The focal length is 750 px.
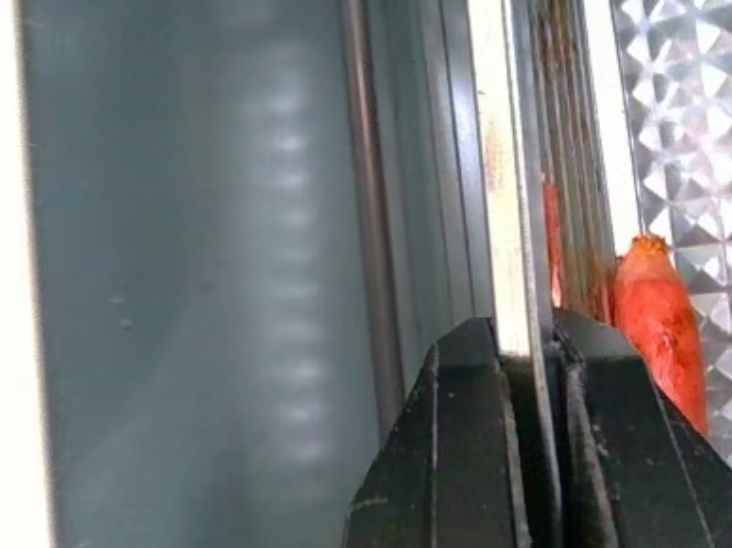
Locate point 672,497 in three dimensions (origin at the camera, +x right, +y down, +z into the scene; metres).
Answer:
(0.025, 0.019, 0.060)

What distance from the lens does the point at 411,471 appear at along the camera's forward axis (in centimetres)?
6.6

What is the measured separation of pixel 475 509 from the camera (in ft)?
0.199

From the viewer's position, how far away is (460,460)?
65 millimetres

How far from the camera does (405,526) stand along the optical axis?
0.062m

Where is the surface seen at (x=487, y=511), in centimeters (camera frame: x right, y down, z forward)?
(1.0, 1.9, 6.0)

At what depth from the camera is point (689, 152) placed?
0.744ft

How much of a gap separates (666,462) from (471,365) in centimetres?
2.1

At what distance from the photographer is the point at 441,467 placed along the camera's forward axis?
6.5cm

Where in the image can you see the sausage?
(662, 320)

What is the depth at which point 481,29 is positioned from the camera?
79mm

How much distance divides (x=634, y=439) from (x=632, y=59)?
0.197m

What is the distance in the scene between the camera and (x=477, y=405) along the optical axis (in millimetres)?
70
